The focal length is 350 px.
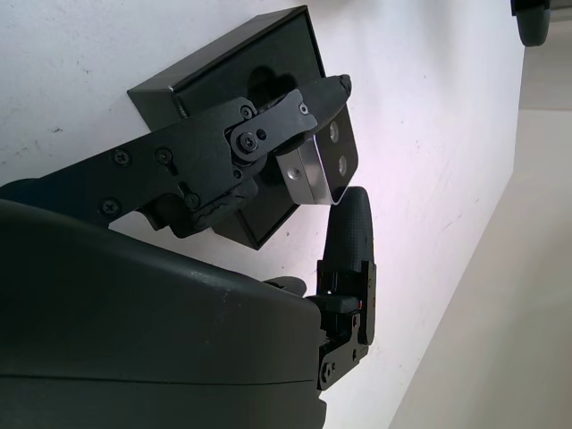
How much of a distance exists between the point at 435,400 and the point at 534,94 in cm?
92.4

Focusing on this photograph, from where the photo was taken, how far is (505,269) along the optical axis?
765 millimetres

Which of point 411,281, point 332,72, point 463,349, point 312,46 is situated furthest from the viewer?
point 463,349

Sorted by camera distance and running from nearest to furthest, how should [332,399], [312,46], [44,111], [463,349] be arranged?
[44,111]
[312,46]
[332,399]
[463,349]

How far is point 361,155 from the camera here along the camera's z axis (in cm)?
31.6

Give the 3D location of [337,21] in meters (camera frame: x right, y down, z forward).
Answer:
(0.031, -0.137, 0.247)

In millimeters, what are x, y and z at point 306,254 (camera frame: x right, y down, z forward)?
(10, 31, 278)

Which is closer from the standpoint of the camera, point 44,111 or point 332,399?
point 44,111

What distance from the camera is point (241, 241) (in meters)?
0.184

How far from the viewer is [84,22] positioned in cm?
13.4

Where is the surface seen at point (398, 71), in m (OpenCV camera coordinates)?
(0.099, -0.136, 0.330)

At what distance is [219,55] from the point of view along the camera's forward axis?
0.461 ft

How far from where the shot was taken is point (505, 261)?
2.541ft

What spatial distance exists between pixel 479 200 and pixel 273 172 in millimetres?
637

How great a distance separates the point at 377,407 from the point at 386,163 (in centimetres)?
36.8

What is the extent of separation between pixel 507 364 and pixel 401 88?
1.990 feet

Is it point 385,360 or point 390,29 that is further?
point 385,360

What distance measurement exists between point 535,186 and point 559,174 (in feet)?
0.221

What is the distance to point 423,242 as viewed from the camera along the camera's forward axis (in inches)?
19.60

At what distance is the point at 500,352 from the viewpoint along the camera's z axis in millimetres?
681

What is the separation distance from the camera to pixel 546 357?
26.04 inches

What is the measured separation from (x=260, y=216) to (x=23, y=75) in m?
0.109

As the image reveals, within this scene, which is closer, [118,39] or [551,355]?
[118,39]
